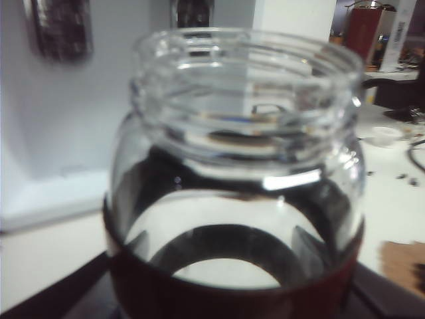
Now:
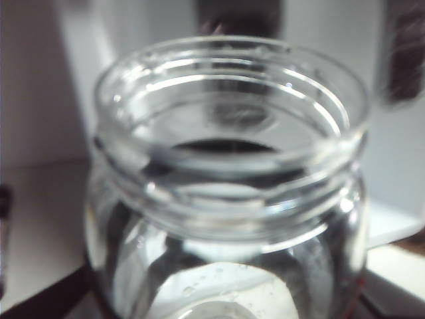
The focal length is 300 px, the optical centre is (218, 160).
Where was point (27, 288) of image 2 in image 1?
out of view
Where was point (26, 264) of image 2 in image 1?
out of view
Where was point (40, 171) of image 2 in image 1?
out of view
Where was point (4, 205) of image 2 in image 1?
out of view
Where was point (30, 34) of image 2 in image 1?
out of view
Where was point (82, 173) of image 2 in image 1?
out of view
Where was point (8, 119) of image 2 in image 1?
out of view
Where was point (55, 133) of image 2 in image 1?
out of view
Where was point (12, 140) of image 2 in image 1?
out of view
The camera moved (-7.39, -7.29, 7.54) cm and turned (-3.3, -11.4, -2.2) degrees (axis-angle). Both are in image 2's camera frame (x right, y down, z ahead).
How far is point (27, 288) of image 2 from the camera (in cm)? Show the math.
Match in image 1: out of view, so can't triangulate
Estimated depth ≈ 25.6 cm
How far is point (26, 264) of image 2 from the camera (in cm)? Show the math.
Match in image 1: out of view, so can't triangulate
Estimated depth ≈ 27.6 cm
